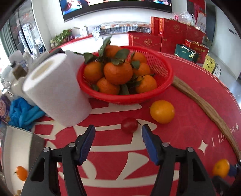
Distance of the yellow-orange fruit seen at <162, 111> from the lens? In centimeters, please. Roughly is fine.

11 centimeters

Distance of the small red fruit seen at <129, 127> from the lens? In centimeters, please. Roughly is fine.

12 centimeters

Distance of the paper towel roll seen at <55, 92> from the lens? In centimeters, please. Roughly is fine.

9 centimeters

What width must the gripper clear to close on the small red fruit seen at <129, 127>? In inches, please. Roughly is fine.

1 inch

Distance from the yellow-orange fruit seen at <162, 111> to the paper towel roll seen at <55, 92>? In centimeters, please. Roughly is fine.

13 centimeters

